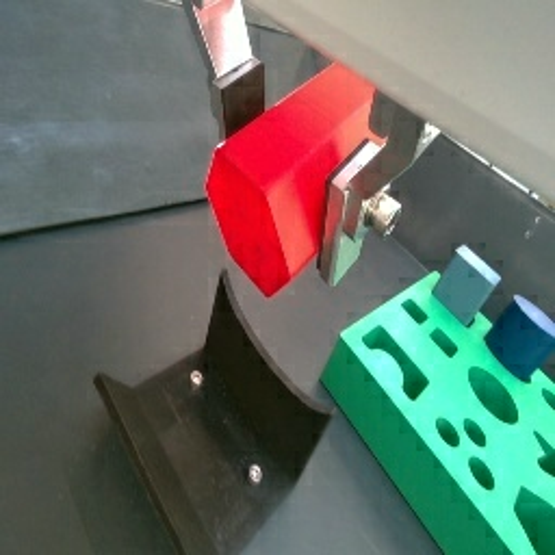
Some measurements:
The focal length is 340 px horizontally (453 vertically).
**Question:** Let me know the depth of pixel 449,31. Tell me briefly.
**Answer:** About 2.4 inches.

**Question:** pixel 306,115 further from lens than pixel 506,508
True or false?
**Answer:** false

**Question:** Which object has the greater depth, pixel 380,493 or pixel 96,530? Tell me briefly.
**Answer:** It would be pixel 380,493.

**Question:** Is pixel 465,482 less than 20 inches away from where the picture was taken? True or false?
**Answer:** true

**Question:** how far away is pixel 360,469 from the camera in this shot
Tell me briefly.
**Answer:** Roughly 11.5 inches from the viewpoint.

